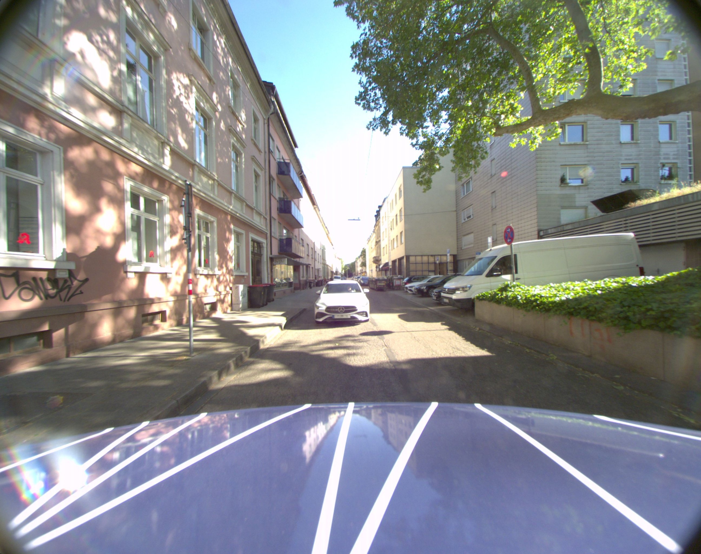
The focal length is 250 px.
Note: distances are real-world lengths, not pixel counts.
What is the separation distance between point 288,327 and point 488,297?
665cm

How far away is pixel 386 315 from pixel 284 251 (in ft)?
32.4

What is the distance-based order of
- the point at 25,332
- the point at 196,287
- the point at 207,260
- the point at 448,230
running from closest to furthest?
the point at 25,332
the point at 196,287
the point at 207,260
the point at 448,230

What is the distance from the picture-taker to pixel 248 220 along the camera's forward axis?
1222cm

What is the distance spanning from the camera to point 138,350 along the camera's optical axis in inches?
203

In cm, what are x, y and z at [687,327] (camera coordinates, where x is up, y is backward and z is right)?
(-59, -308, 420)

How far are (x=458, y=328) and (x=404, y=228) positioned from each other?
71.4 ft

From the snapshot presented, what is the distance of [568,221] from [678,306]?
629 inches

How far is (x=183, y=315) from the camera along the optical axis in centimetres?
727

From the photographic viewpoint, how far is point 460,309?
29.2ft

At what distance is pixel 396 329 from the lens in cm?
772

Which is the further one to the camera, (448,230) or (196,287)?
(448,230)

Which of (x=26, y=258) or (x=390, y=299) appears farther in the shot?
(x=390, y=299)

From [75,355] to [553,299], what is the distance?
9.79m

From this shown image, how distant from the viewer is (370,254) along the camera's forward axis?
73931 millimetres

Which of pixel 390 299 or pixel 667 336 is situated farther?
pixel 390 299

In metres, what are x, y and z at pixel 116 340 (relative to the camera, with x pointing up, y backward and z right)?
(-1.27, -5.14, -4.91)

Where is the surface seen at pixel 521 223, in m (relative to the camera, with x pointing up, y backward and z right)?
(4.02, -17.65, 12.16)

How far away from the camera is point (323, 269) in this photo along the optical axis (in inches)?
1970

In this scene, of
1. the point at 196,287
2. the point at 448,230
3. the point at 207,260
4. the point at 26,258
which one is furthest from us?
the point at 448,230

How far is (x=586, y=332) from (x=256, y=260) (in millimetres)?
13475

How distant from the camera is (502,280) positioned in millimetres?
8646

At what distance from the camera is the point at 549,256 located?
8690 millimetres
